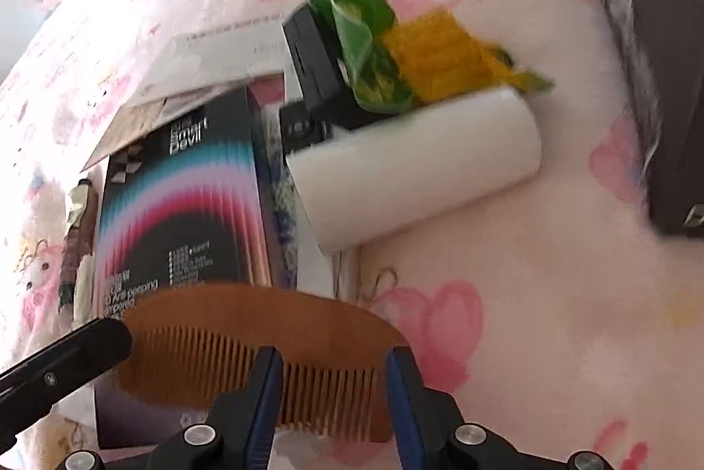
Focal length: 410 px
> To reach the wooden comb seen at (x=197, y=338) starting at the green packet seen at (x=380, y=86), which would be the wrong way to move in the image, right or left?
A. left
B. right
B
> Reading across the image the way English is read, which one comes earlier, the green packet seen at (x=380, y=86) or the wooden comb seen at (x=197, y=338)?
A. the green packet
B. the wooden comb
B
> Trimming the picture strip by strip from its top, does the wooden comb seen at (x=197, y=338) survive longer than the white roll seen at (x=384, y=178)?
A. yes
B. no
A
